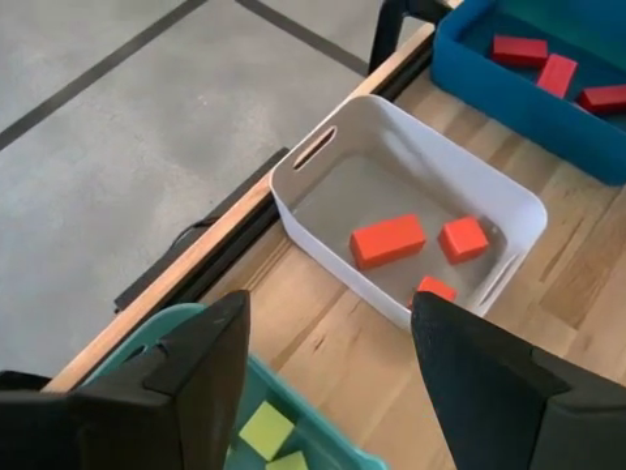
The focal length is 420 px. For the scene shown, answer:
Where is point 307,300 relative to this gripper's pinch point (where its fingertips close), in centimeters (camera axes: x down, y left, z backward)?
(3.9, 1.2, -26.9)

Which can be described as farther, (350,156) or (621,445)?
(350,156)

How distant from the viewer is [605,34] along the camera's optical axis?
1.636ft

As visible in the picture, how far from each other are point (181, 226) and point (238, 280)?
1036mm

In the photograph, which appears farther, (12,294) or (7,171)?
(7,171)

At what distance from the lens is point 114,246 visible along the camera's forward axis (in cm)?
132.4

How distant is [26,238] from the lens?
1.33 m

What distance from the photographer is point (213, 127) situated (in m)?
1.54

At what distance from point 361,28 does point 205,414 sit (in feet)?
6.37

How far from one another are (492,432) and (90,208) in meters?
1.53

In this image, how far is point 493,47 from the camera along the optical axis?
1.639 ft

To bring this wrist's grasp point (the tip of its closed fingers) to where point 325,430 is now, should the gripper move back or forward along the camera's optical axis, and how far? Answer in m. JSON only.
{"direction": "forward", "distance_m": 0.192}

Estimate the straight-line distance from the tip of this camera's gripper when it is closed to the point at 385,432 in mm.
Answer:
265

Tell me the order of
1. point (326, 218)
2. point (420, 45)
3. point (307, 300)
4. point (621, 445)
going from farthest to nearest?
point (420, 45)
point (326, 218)
point (307, 300)
point (621, 445)

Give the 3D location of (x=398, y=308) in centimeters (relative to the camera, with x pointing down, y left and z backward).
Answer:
(5.7, -6.6, -32.9)

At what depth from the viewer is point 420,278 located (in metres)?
0.39

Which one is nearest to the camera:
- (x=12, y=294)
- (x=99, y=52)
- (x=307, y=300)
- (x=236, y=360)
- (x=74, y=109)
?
(x=236, y=360)

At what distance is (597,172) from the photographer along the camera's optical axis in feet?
1.42

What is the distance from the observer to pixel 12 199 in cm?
139.2

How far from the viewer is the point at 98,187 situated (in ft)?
4.66

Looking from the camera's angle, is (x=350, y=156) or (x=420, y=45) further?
(x=420, y=45)

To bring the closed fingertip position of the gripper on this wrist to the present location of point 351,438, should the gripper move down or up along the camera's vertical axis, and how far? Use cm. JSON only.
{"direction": "down", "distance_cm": 13.9}

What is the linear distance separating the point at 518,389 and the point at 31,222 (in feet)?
5.28

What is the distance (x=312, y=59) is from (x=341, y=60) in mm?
115

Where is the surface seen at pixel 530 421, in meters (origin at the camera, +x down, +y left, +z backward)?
(0.027, -0.032, -0.062)

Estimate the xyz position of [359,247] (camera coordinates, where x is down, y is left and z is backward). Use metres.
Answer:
(0.011, -0.040, -0.370)

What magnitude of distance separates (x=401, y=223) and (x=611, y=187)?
0.771 ft
